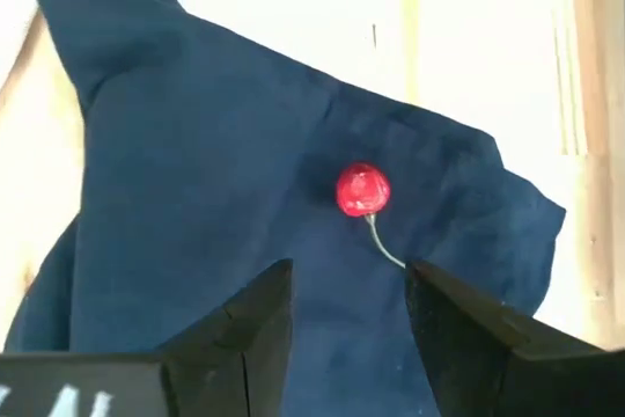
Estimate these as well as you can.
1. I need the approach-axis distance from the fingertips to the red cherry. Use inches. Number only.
1.9
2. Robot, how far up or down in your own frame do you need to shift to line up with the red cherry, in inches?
0.4 up
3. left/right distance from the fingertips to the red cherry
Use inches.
0.3 to the right
